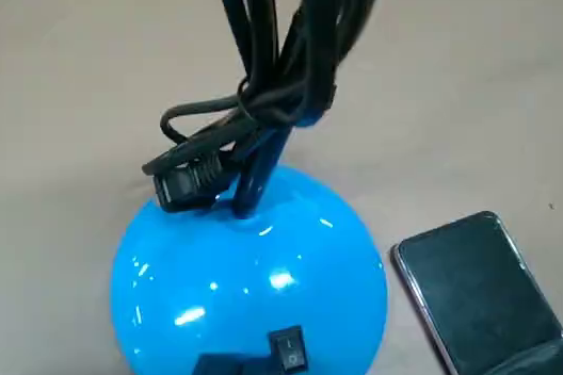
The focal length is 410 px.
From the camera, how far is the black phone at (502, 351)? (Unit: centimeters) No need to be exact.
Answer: 22 cm or so.
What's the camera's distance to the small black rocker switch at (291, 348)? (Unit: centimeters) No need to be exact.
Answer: Roughly 17 cm from the viewpoint.
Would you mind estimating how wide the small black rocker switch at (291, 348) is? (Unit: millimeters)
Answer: I'd put it at 14 mm.
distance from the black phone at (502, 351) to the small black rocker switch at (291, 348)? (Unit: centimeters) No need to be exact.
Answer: I'd say 12 cm.
